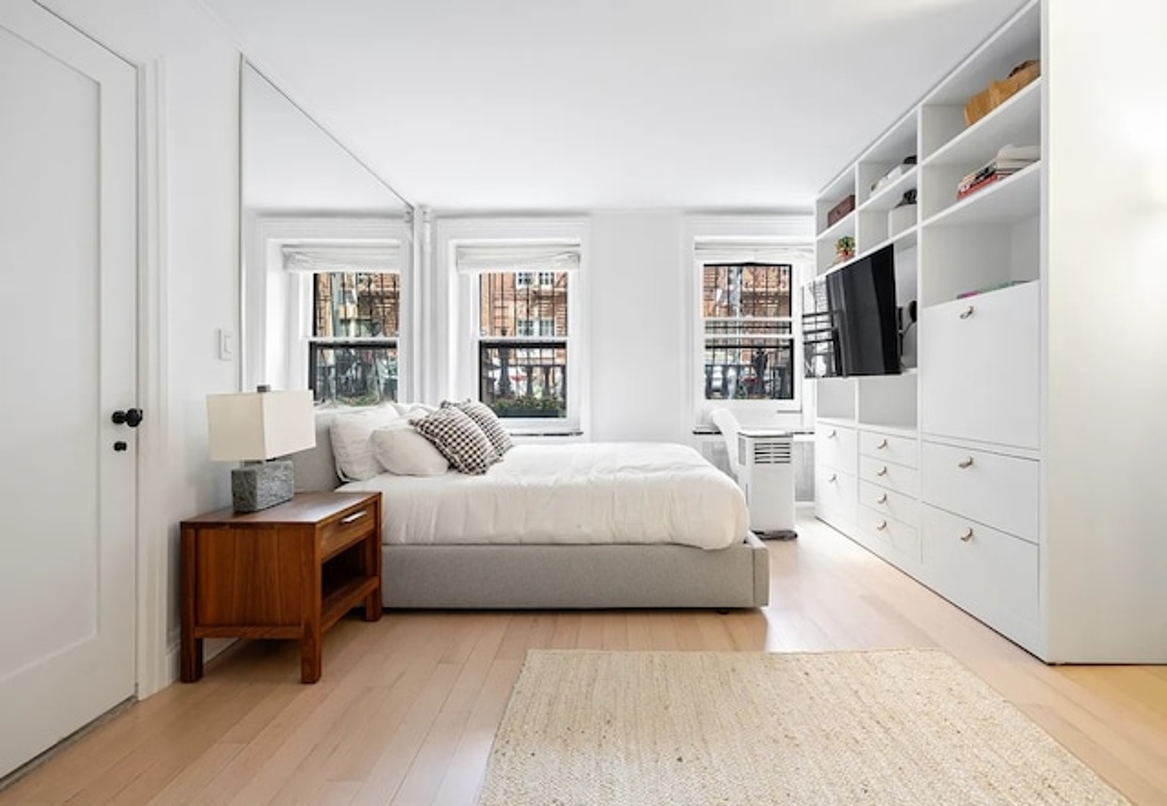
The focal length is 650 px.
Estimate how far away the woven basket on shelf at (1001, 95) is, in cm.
273.6
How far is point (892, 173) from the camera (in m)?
3.639
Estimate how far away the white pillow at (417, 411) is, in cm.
408.8
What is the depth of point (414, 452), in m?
3.197
